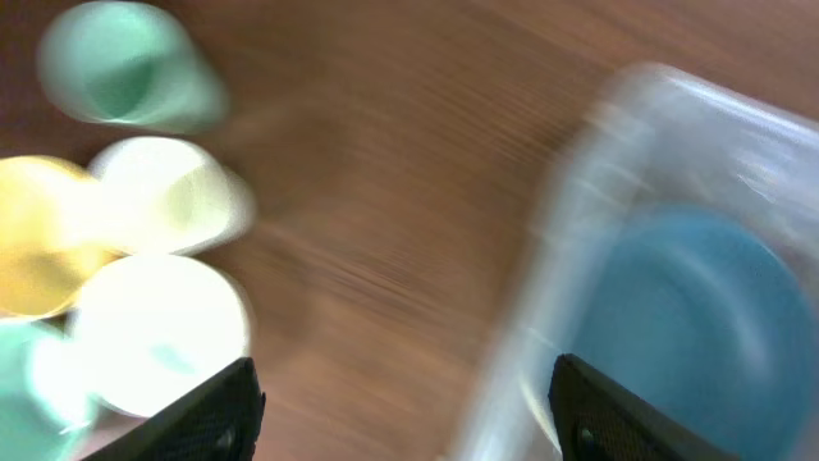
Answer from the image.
Determine if the green cup located at (46, 402) is positioned left of the end effector. (yes/no) -> yes
Give the distance from the end effector fingertips to the blue bowl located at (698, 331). [cm] -> 32.8
In the wrist camera, up or down from the end effector centerline, how far is the green cup located at (46, 402)? [cm] -> 21.0 down
Along the approach vector, what's the offset from the TCP to the green cup located at (46, 402)? [cm] -> 17.6
